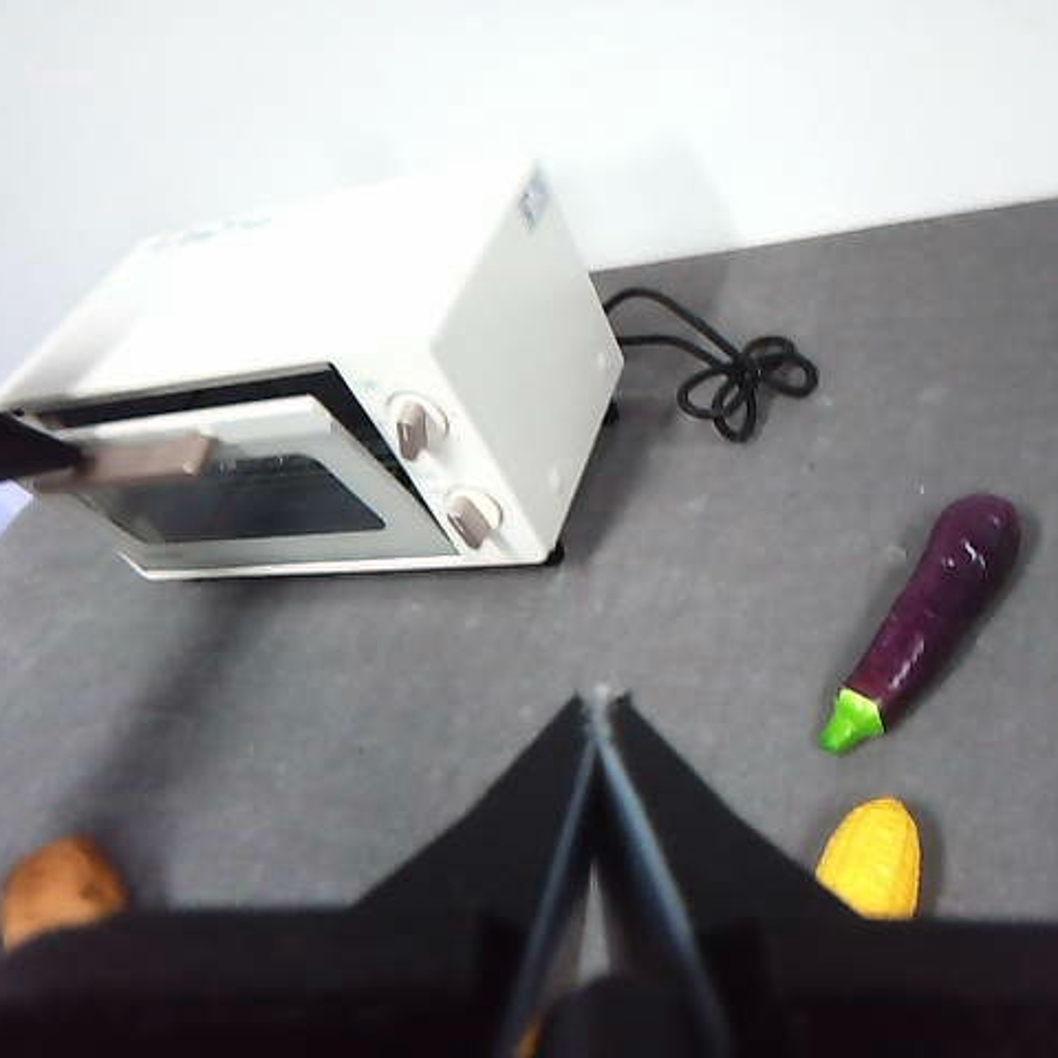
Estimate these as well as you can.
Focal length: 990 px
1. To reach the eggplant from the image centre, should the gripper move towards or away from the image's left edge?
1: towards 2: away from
2
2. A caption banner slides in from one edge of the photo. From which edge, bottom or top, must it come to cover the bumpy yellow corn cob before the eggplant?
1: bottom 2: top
1
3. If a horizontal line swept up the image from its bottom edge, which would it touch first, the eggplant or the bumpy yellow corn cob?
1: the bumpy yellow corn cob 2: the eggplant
1
